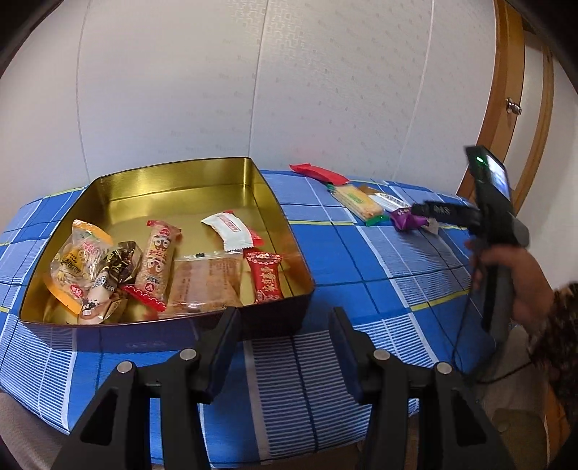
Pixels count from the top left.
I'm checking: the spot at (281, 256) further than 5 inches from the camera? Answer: Yes
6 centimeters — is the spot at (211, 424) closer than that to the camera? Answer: No
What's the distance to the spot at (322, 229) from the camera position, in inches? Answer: Approx. 11.9 inches
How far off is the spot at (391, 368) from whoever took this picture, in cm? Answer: Approx. 6.4 centimeters
